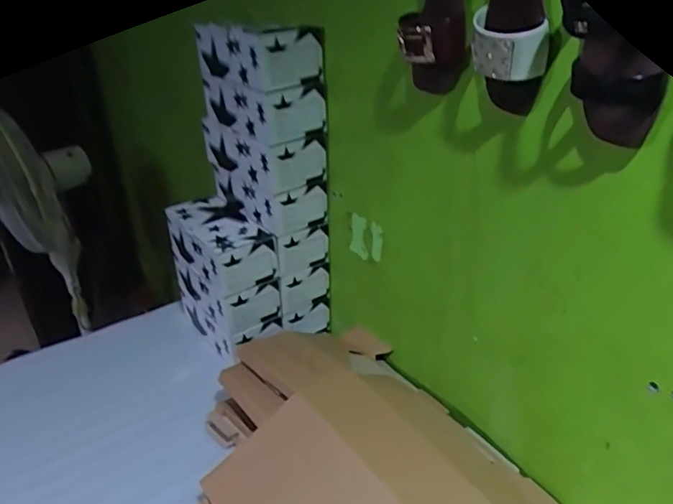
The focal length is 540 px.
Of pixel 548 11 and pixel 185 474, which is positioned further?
pixel 185 474

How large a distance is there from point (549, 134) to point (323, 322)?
73.4cm

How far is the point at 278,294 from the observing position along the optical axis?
1123mm

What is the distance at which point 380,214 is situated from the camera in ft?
3.255

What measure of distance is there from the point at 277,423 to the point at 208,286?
370mm

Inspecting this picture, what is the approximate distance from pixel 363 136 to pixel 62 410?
2.450ft

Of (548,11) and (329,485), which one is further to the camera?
(329,485)

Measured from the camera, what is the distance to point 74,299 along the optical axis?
204.7 centimetres

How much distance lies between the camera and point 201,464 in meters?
0.906

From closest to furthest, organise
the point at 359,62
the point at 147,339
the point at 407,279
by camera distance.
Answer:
the point at 359,62 < the point at 407,279 < the point at 147,339

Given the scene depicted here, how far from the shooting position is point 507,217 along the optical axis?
0.738 m

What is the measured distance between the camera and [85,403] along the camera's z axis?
101.0 cm

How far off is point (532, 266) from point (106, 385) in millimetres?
817

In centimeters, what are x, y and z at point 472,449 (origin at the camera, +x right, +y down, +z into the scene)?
(21.0, 30.7, 83.4)

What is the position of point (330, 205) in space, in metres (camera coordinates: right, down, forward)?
(-0.012, -0.093, 1.079)

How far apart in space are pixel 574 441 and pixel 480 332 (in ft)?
0.645

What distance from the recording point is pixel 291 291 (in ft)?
3.740

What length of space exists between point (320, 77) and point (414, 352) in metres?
0.535

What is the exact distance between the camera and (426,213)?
0.888m

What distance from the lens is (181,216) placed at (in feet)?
3.844

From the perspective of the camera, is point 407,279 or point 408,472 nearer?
point 408,472

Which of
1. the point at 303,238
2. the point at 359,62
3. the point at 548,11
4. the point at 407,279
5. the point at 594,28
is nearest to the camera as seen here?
the point at 594,28

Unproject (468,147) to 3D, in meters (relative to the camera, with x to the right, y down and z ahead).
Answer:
(0.183, -0.145, 0.745)
